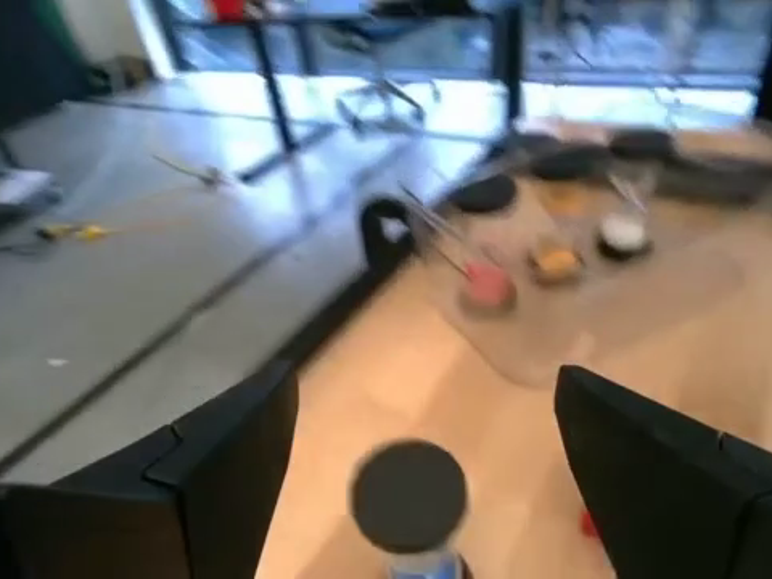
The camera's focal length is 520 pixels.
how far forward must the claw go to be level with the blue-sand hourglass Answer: 6.6 cm.
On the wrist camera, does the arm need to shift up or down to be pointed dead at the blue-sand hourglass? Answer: Down.
